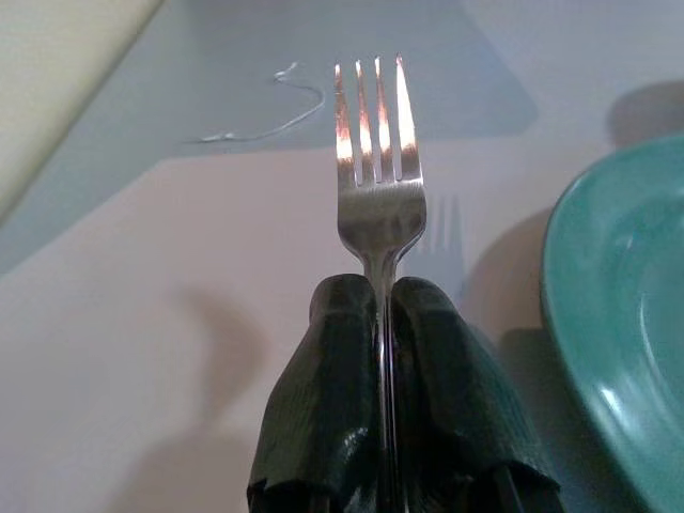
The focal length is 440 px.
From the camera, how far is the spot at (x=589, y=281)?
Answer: 144 mm
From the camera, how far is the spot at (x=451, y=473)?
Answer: 59 mm
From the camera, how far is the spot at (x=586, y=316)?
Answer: 135 mm
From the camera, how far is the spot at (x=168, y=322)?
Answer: 175 mm
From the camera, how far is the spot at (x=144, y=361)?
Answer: 163 mm
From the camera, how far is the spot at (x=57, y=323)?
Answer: 182 mm
